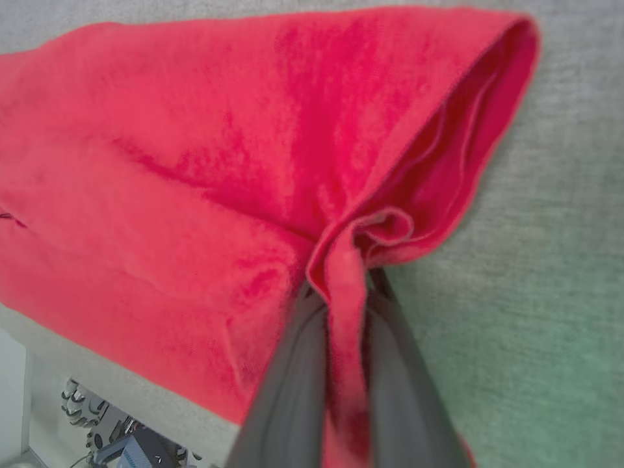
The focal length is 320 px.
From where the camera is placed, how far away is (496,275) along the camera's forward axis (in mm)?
79

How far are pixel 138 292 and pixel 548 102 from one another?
0.165 metres

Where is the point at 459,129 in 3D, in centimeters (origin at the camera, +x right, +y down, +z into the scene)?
(3.7, -2.7, 7.7)

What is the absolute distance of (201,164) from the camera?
120 millimetres

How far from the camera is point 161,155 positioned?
129 mm

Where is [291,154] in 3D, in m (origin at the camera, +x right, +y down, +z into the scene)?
(-0.006, -0.025, 0.099)

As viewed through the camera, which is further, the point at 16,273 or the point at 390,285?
the point at 16,273

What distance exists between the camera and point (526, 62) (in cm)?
7.0

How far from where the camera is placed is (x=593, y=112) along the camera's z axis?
66mm

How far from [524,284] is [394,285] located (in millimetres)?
34

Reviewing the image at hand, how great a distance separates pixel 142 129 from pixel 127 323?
0.087 m

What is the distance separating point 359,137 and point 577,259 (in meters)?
0.063

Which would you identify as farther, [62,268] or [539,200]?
[62,268]

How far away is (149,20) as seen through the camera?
0.133m

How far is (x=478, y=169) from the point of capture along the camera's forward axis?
7.8cm

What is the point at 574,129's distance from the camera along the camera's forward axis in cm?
6.8

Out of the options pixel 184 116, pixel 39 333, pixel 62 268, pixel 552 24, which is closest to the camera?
pixel 552 24

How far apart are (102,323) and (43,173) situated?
77mm

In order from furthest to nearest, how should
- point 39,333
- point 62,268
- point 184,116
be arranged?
point 39,333, point 62,268, point 184,116

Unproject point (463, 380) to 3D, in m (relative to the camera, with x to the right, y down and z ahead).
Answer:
(0.043, 0.041, 0.086)

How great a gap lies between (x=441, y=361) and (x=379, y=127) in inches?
2.69

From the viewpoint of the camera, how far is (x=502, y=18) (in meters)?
0.068

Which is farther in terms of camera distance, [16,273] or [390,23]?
[16,273]
